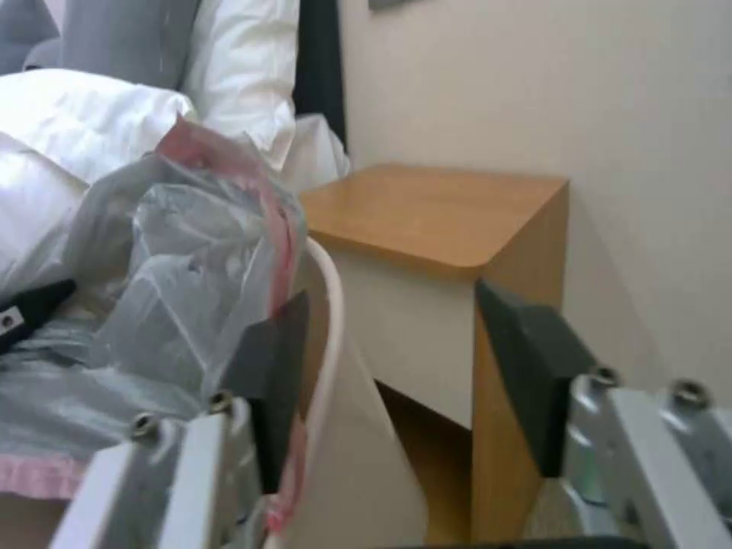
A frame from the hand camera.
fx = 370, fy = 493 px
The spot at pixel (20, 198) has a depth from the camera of 17 in.
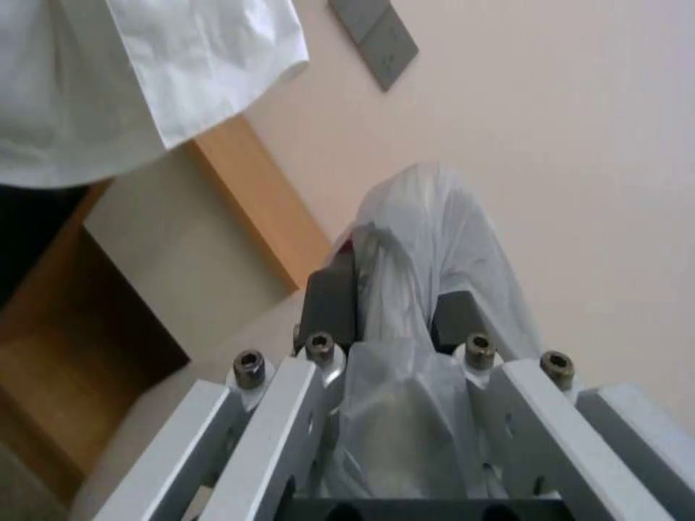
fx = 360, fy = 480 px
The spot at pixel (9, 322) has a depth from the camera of 18 in.
